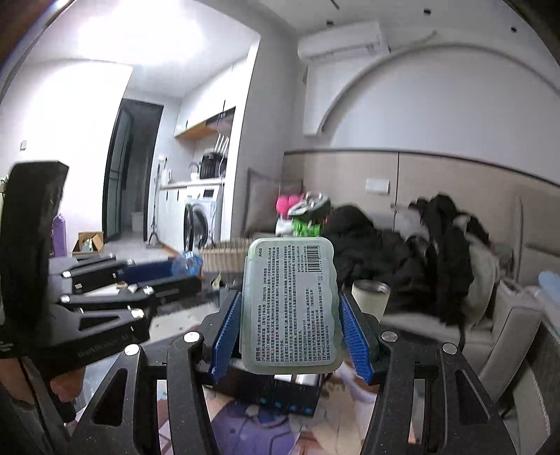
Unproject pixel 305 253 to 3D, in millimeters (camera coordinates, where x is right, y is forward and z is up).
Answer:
(9, 127, -6)

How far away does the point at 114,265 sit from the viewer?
0.13m

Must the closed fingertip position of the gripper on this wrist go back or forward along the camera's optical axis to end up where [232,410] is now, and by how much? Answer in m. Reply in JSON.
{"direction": "forward", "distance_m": 0.099}

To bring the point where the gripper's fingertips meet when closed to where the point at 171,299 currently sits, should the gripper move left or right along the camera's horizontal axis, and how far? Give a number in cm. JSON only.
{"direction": "left", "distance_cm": 8.6}

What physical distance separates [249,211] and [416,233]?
117.8cm

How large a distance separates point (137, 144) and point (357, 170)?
336.2 cm

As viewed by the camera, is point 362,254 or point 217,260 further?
point 217,260

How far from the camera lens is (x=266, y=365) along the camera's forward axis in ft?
0.31

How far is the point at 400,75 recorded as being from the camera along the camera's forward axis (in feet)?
3.90

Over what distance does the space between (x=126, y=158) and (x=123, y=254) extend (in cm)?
165.4

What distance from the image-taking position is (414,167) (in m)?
1.25

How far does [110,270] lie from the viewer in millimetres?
130

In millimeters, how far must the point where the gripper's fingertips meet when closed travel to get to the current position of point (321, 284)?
25

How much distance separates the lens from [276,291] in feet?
0.38

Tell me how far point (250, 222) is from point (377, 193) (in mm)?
979

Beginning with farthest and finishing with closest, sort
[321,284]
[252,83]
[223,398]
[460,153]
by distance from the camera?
[252,83], [460,153], [223,398], [321,284]

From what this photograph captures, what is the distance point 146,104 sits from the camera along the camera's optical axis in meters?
2.20

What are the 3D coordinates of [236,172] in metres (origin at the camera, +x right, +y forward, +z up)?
(-0.403, 1.529, 0.529)

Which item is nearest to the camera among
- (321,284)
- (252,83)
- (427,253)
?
(321,284)

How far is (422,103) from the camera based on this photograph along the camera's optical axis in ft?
3.74

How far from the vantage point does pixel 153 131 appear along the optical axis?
2.50m

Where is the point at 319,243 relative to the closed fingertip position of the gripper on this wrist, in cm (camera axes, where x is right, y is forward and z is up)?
(1.7, 0.2, 3.6)

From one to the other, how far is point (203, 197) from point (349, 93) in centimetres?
157.5

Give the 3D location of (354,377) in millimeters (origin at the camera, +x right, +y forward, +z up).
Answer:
(114, 316, -240)

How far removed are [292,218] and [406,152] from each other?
0.96 meters

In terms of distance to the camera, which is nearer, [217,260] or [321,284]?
[321,284]

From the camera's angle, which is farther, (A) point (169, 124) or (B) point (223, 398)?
(A) point (169, 124)
